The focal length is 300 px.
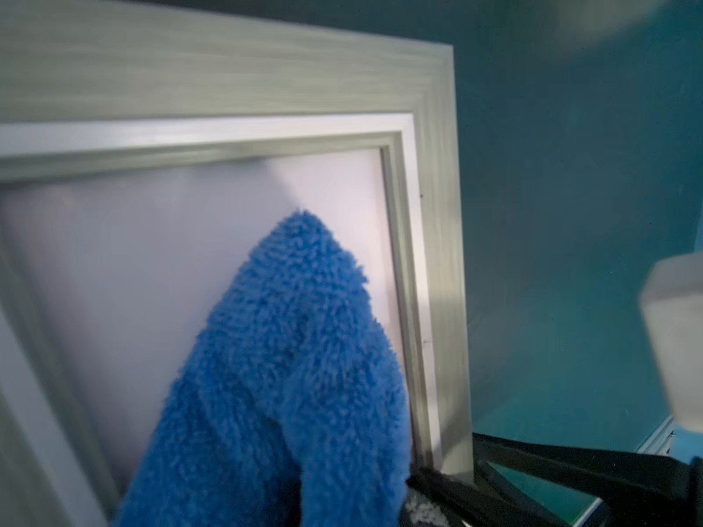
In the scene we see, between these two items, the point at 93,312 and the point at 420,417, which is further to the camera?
the point at 420,417

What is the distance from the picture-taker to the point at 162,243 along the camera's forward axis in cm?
7.6

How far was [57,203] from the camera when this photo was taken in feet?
0.21

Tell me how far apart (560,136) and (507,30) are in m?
0.07

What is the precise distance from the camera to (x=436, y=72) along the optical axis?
104 millimetres

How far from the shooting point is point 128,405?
7.7 centimetres

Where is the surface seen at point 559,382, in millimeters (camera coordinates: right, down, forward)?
(156, 84, 220)

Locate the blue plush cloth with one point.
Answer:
(286,365)

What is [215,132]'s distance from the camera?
7.3cm

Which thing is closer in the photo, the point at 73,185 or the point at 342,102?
the point at 73,185

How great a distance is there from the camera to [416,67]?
9.9cm

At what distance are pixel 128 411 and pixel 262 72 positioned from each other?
0.09 metres

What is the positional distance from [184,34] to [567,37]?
0.19 m

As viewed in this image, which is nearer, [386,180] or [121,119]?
[121,119]

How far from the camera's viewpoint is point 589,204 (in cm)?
20.2

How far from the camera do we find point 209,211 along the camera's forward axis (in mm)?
80

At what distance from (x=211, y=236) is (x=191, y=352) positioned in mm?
30

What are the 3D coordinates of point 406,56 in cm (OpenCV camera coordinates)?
(1.8, -6.2, 9.7)
